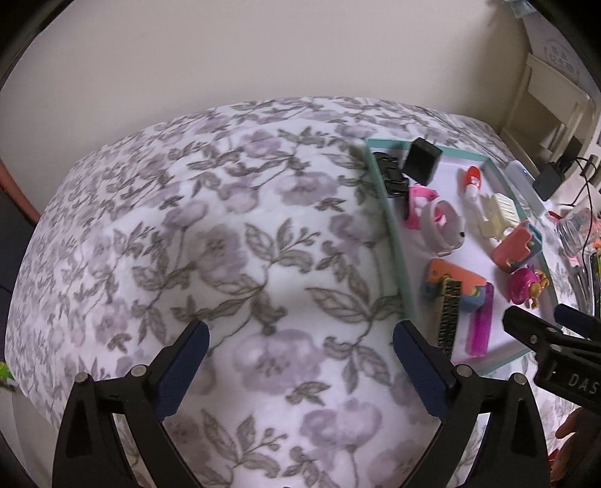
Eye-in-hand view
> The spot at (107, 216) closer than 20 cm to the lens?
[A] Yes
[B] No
B
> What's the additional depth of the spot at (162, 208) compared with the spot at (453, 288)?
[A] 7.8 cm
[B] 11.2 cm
B
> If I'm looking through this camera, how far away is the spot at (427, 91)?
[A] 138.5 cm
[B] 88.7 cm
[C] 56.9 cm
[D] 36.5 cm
D
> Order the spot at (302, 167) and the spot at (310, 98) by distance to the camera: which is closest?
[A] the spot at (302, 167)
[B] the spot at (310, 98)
A
